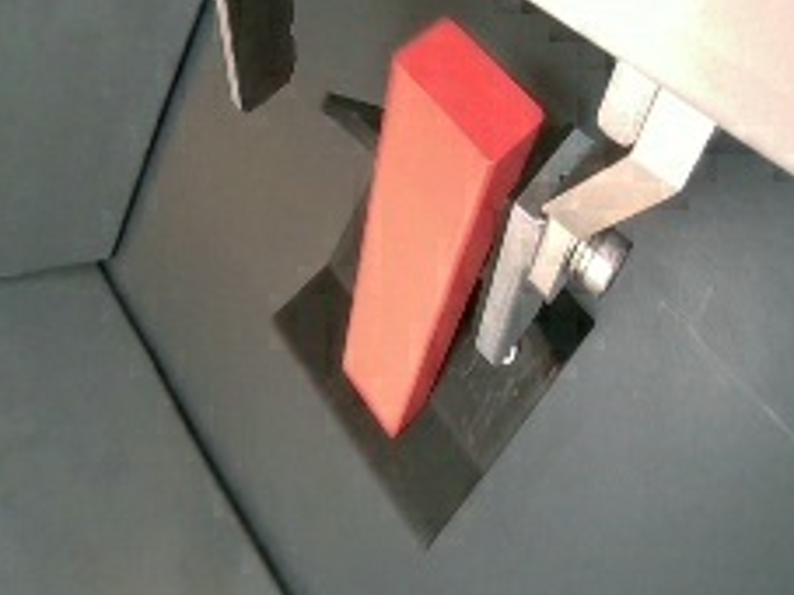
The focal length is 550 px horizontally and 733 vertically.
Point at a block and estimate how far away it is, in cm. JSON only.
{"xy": [456, 131], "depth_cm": 15.3}
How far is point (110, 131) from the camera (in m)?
0.38
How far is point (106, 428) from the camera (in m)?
0.39
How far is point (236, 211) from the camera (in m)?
0.35
